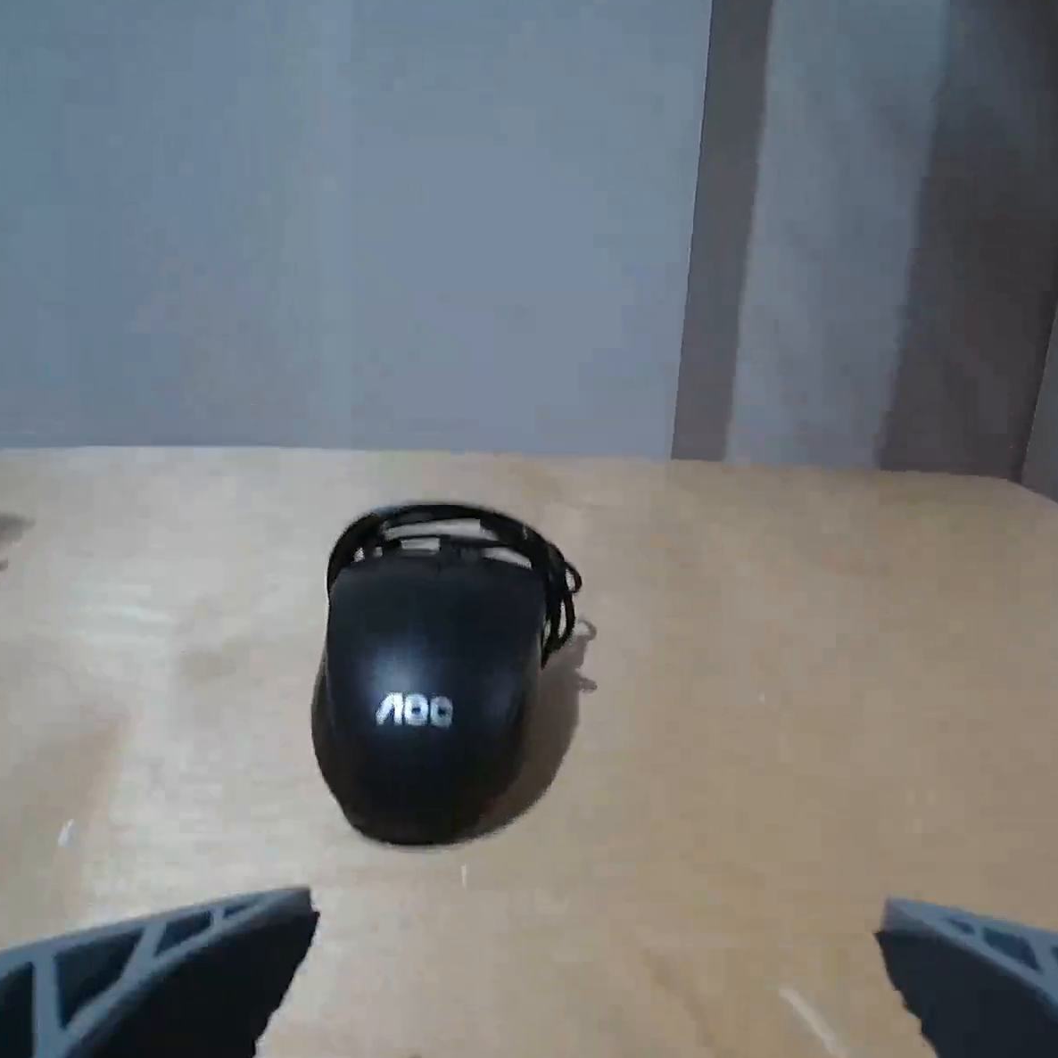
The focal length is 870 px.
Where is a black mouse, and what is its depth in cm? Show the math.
Location: (452, 603)
Endpoints: (323, 656), (536, 691)
Span in the image = √((536 - 323)² + (691 - 656)²) = 216 px
Actual span ≈ 5.2 cm
Depth = focal length · actual span / span in the image = 870 · 5.2 / 216 = 20.9 cm
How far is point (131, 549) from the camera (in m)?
0.36
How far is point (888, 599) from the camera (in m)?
0.36
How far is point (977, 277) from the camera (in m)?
1.54
